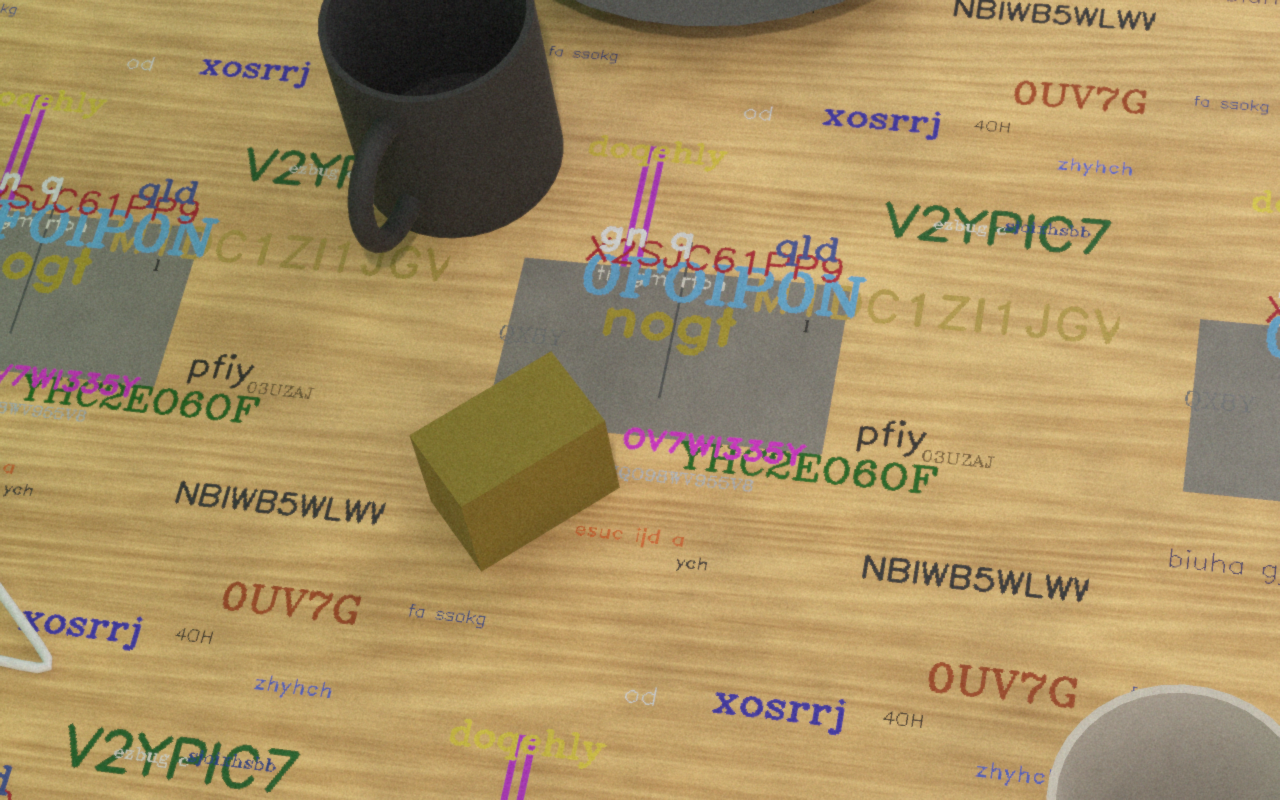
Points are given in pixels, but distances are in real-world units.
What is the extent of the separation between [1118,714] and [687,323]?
0.900 ft

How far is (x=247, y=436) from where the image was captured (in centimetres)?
115.7

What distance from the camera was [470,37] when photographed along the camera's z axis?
3.993 feet

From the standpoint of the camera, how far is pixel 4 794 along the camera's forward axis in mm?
1085

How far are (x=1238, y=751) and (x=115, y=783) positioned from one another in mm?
405

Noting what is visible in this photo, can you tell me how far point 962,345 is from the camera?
1145 millimetres

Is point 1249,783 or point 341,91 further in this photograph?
point 341,91

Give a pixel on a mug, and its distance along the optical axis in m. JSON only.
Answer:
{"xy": [449, 137], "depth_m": 1.142}

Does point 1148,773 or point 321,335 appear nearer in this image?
point 1148,773

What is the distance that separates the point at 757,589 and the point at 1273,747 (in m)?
0.217

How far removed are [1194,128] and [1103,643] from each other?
0.774 feet

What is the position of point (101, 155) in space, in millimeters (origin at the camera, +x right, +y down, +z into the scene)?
(-226, -103, 1240)

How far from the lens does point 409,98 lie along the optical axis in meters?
1.124

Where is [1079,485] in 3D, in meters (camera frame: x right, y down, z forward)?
(0.164, 0.032, 1.106)

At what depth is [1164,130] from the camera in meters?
1.189

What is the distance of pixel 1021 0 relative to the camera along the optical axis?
1.232 m

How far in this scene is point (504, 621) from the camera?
3.613 ft

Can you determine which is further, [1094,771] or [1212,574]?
[1212,574]
